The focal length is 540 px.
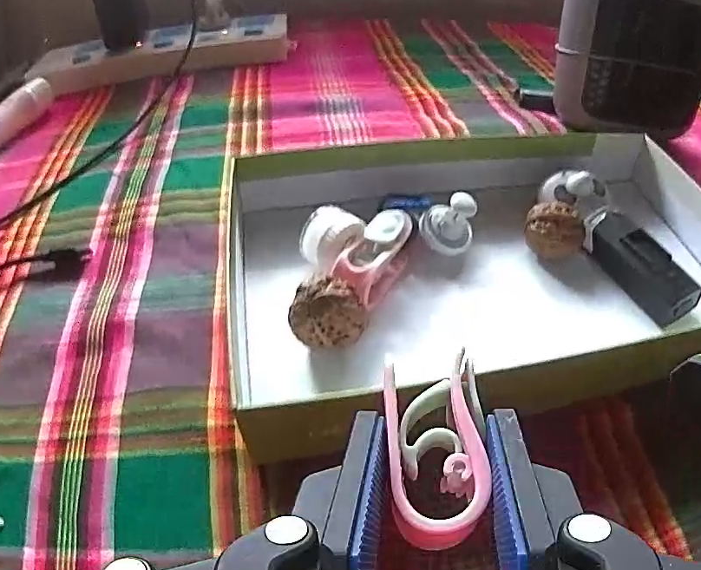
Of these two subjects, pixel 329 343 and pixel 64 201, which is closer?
pixel 329 343

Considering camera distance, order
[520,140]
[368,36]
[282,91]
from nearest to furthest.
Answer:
[520,140], [282,91], [368,36]

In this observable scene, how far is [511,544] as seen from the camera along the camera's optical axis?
0.07 m

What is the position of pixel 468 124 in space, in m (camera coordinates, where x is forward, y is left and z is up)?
(0.349, -0.078, 0.111)

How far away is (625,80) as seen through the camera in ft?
1.02

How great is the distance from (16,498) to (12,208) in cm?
20.0

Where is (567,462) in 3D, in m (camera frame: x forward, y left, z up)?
(0.174, -0.077, -0.065)

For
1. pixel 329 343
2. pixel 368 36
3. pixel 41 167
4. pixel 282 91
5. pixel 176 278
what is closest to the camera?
pixel 329 343

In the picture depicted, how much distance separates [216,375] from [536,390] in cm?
12.1

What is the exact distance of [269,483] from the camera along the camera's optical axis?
17.4 centimetres

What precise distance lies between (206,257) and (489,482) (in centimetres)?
19.3

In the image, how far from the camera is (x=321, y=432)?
0.17 meters

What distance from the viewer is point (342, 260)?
219mm

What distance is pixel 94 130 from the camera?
1.192 ft

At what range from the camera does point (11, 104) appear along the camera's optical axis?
1.164 ft

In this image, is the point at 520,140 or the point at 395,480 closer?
the point at 395,480

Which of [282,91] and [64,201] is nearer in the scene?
[64,201]

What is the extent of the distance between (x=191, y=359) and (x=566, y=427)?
0.15 meters

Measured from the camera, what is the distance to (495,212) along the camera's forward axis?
277 millimetres

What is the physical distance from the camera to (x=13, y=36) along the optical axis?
1.621ft

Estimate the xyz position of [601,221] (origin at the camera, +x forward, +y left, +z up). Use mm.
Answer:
(240, -122, 32)

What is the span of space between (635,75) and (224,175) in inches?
10.94

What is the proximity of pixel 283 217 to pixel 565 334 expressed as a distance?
0.15m
